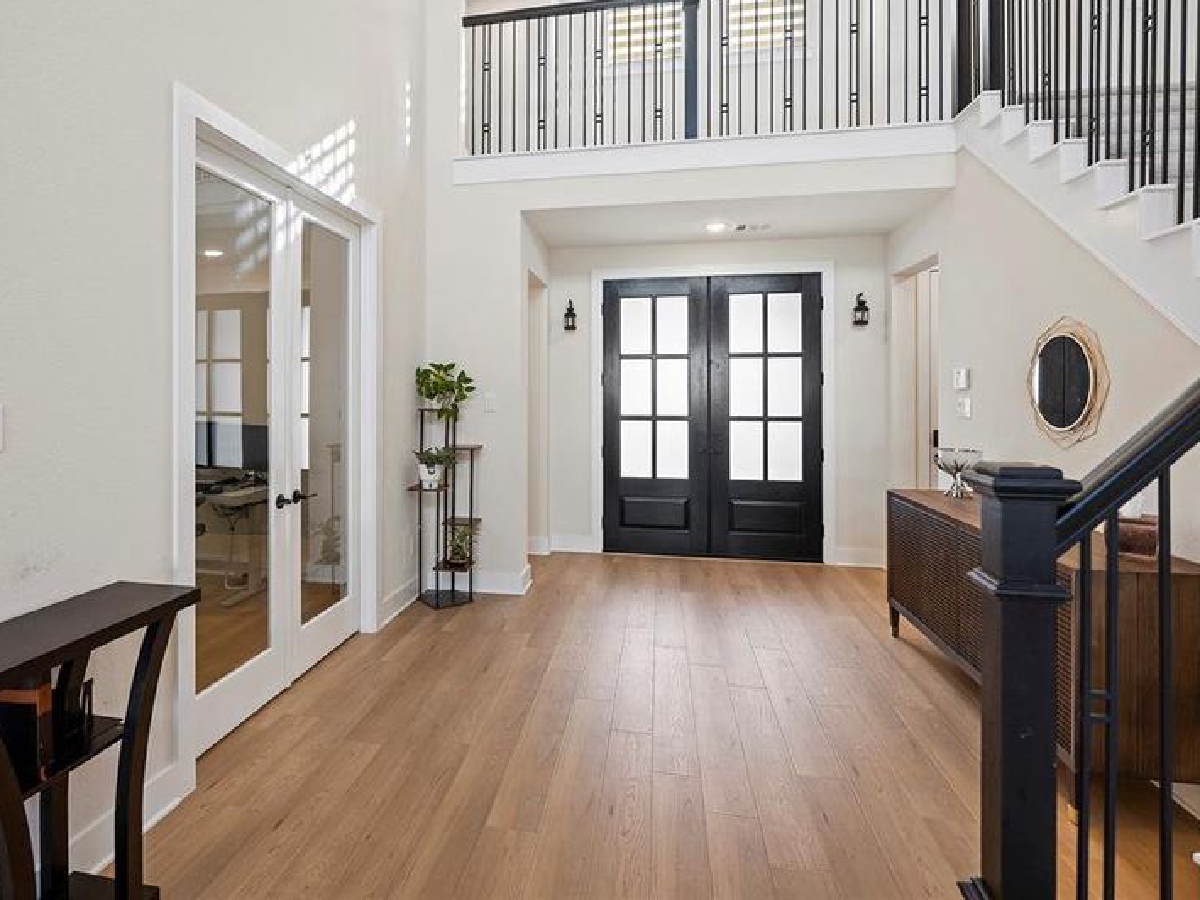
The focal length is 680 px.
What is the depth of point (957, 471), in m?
3.500
